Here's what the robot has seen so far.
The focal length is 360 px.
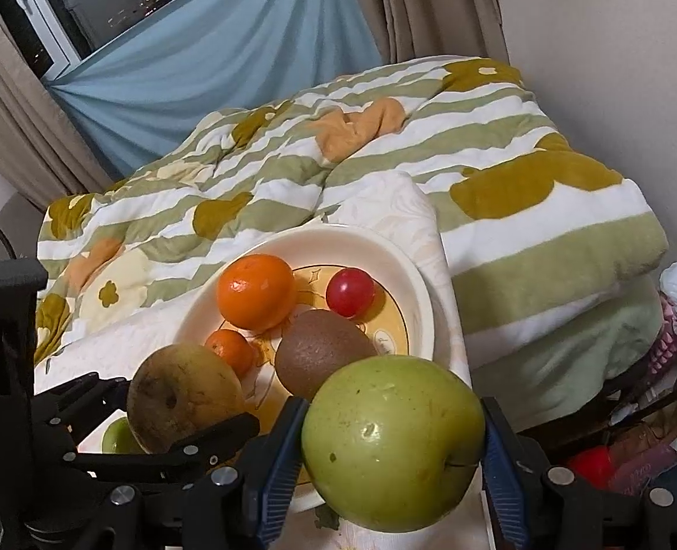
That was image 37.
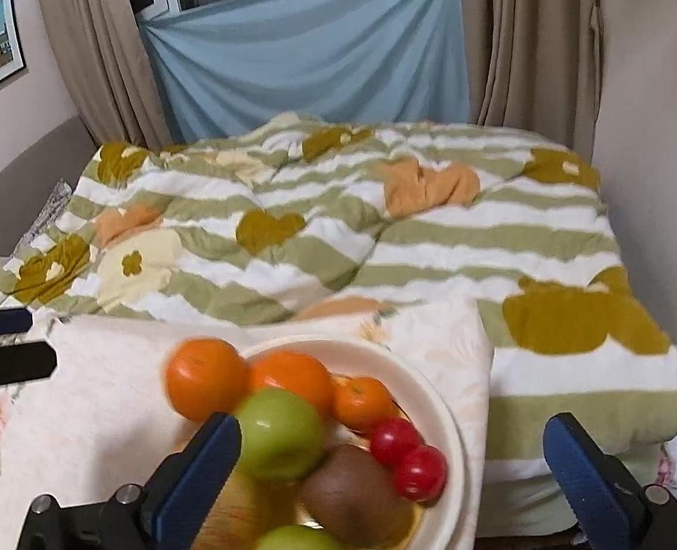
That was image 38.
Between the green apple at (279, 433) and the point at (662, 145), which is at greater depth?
The point at (662, 145)
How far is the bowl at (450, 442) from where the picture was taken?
7.2 inches
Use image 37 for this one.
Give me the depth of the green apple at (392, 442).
3.1 inches
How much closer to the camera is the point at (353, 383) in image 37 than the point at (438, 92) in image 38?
45.0 inches
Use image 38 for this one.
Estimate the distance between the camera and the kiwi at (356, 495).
6.4 inches
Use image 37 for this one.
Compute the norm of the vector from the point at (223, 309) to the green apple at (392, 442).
7.6 inches
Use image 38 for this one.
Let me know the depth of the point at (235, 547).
5.9 inches
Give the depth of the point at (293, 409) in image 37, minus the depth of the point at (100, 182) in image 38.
-36.9 inches
